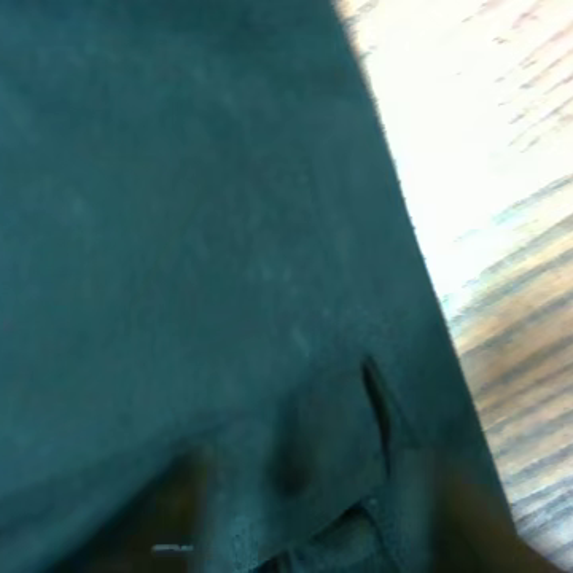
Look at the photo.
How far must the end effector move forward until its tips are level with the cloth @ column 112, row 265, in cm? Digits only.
7.9

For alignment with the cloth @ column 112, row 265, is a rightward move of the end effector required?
No.

